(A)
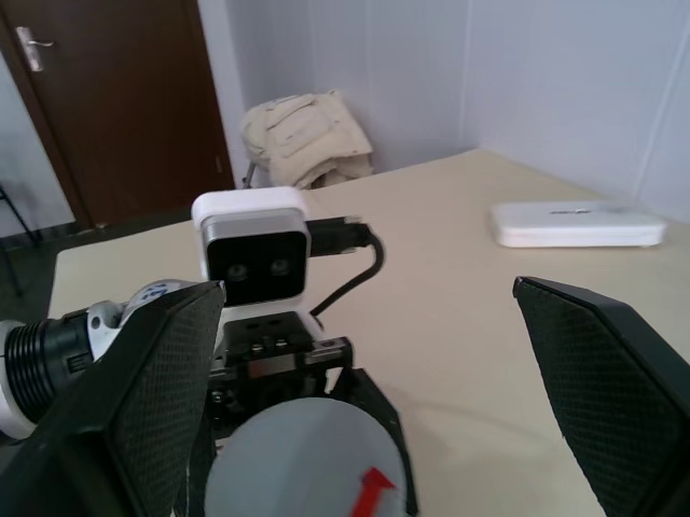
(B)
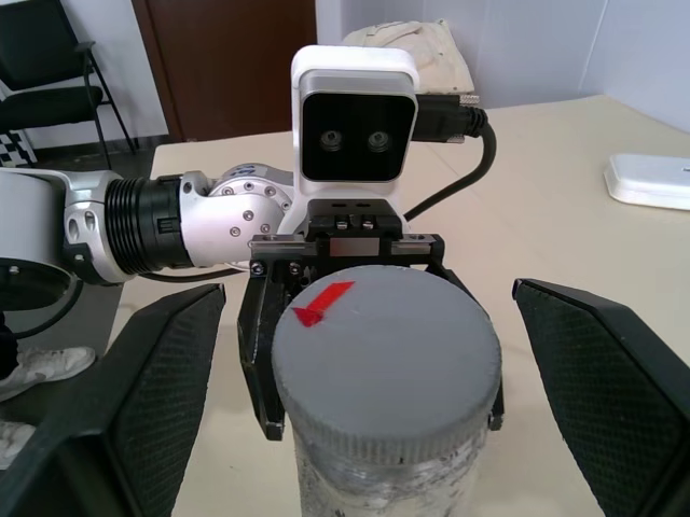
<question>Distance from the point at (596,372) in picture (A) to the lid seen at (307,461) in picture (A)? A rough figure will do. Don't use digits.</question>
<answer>Seventy millimetres</answer>
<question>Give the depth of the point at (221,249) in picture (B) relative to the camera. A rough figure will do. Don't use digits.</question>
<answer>Two hundred fifty-seven millimetres</answer>
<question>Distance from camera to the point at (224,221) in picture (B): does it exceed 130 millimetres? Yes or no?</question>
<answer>Yes</answer>
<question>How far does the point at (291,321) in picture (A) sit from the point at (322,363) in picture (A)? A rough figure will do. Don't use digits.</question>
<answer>Twenty-four millimetres</answer>
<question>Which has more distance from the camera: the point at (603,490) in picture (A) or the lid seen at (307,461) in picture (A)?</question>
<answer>The lid seen at (307,461) in picture (A)</answer>
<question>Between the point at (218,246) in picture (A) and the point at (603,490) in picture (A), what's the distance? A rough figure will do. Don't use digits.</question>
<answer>One hundred thirty-six millimetres</answer>
